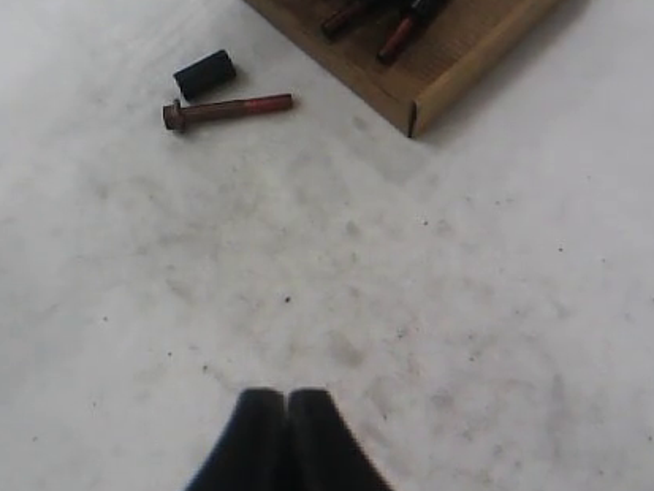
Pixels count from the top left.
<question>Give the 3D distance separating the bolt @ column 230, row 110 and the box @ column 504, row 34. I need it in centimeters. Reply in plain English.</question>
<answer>About 15.4cm, straight-line.</answer>
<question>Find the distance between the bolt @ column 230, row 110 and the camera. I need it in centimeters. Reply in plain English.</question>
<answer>43.7cm.</answer>
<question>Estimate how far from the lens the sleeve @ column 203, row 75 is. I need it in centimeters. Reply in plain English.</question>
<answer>I'd estimate 43.9cm.</answer>
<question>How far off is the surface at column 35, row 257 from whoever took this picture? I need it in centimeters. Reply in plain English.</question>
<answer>It's about 42.7cm away.</answer>
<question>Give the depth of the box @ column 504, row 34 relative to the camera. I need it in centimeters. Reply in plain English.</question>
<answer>Close to 40.7cm.</answer>
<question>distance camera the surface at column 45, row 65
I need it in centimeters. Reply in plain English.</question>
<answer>46.8cm.</answer>
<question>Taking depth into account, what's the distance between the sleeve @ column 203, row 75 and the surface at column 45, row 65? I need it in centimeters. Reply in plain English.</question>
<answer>Close to 10.7cm.</answer>
